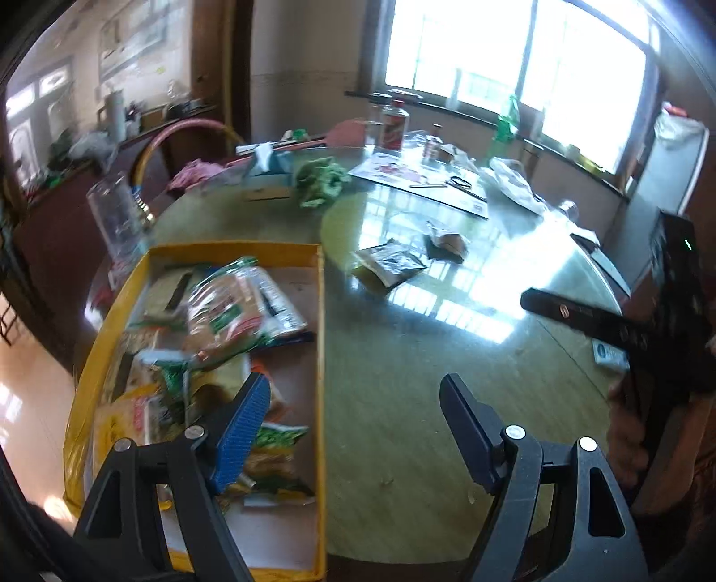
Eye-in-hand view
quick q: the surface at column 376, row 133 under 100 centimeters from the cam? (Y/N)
Y
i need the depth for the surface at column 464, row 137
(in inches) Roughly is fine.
51 inches
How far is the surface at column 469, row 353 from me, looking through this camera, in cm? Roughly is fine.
31 centimeters
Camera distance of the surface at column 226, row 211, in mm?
418 millimeters
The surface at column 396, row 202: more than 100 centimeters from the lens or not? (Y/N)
N
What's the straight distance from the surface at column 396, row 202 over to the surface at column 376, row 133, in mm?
413 millimeters
